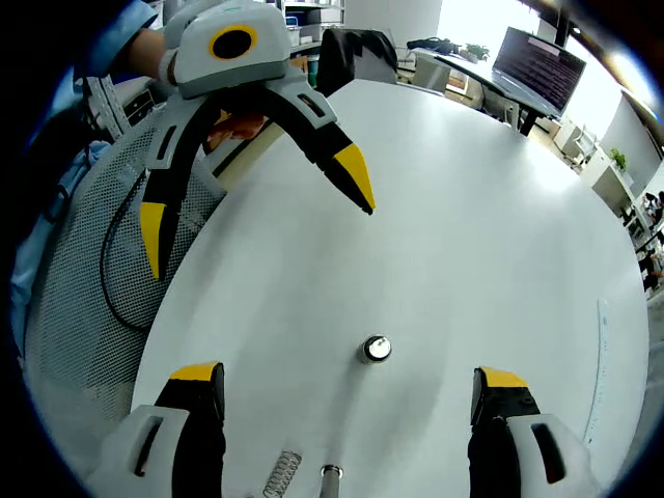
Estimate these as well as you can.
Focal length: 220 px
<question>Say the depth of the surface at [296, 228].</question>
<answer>It's roughly 20.9 cm from the lens.</answer>
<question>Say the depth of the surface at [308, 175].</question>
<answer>It's roughly 24.2 cm from the lens.</answer>
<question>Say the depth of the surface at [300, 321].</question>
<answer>It's roughly 17.0 cm from the lens.</answer>
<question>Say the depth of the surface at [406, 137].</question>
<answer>It's roughly 28.4 cm from the lens.</answer>
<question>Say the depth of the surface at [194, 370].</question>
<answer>It's roughly 7.9 cm from the lens.</answer>
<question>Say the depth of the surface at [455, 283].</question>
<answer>It's roughly 18.3 cm from the lens.</answer>
